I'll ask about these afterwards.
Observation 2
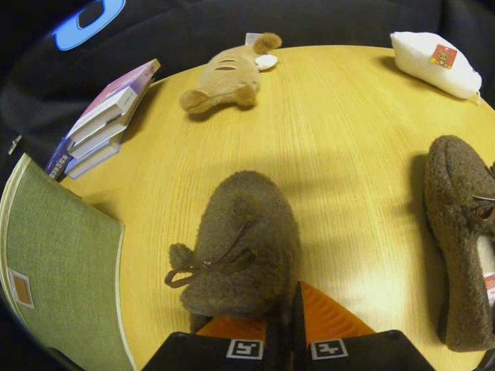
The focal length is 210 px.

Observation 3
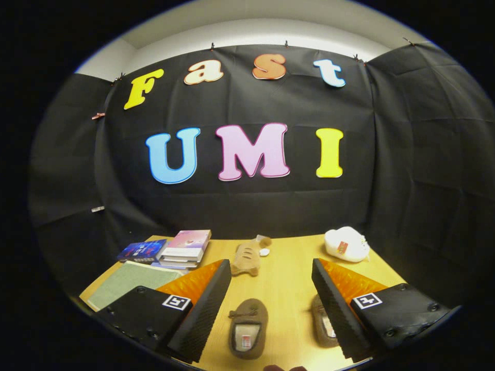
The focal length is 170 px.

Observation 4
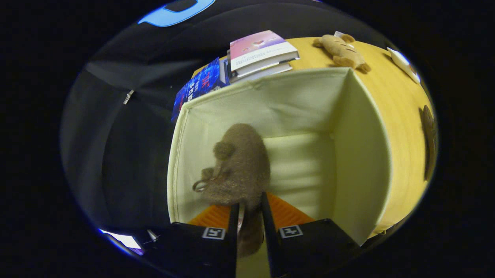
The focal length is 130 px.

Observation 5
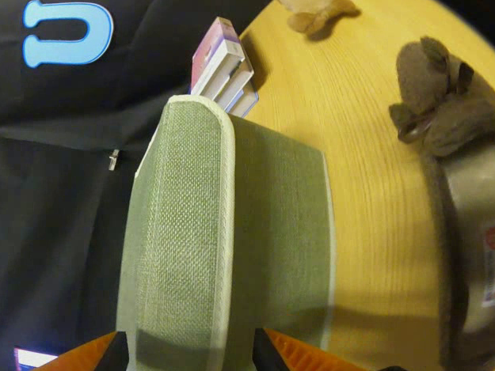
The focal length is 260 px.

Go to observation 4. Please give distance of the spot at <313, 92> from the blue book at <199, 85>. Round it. 34 cm
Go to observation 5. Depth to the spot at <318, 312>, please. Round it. 21 cm
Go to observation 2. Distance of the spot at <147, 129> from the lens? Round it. 37 cm
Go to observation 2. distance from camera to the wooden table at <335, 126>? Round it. 24 cm
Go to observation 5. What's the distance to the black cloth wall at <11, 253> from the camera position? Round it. 68 cm
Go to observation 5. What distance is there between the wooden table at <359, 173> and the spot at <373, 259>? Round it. 10 cm
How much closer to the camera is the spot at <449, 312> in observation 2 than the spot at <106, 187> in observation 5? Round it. 88 cm
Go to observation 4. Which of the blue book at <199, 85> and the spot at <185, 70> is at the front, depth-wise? the blue book at <199, 85>
